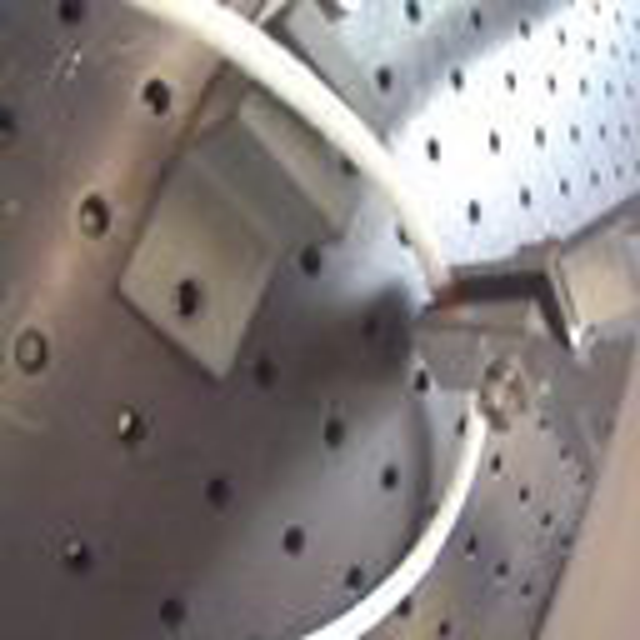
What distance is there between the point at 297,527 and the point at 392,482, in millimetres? 35 mm
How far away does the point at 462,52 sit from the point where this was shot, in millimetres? 168 mm
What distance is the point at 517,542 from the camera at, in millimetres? 194 mm
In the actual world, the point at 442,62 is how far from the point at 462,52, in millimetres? 12 mm
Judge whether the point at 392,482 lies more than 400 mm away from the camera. no
